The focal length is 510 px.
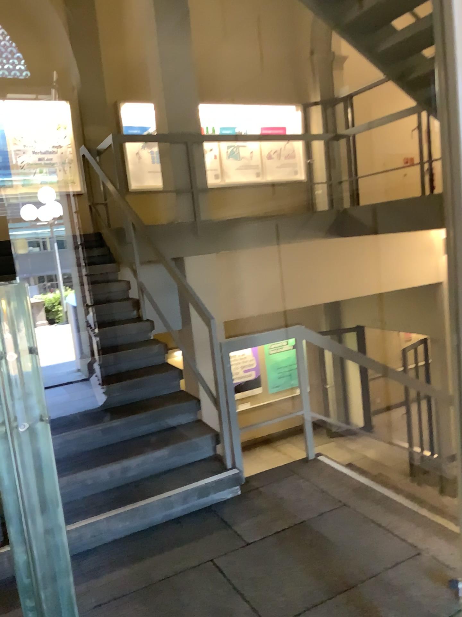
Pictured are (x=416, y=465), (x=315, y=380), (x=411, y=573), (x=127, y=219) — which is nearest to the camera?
(x=411, y=573)

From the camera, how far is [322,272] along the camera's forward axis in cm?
306

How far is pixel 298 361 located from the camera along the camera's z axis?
11.2ft

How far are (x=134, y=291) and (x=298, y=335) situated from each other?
5.73ft

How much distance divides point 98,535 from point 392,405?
5.74ft

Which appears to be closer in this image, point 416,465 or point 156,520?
point 416,465

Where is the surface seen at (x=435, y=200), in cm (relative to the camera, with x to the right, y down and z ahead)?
(97, -48, 240)

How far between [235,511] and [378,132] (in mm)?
2253

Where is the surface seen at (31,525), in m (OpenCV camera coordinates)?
(-0.37, 0.42, 0.96)

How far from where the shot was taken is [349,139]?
9.21 ft

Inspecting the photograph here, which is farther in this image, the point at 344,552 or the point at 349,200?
the point at 349,200

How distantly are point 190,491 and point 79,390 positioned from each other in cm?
116

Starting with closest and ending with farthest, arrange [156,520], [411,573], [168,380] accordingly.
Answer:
[411,573]
[156,520]
[168,380]

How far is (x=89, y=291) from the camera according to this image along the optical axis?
4.73m

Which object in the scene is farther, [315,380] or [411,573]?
[315,380]

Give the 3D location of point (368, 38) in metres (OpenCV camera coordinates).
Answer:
(0.71, -1.34, 2.61)

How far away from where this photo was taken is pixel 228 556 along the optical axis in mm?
2566

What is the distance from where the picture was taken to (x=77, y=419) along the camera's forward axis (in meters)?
3.44

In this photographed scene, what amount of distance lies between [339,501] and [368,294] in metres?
1.24

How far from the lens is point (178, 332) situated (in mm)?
3688

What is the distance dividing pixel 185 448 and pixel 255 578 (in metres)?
1.13

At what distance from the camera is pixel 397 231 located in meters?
2.64

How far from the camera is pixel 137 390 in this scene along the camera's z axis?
3.64m
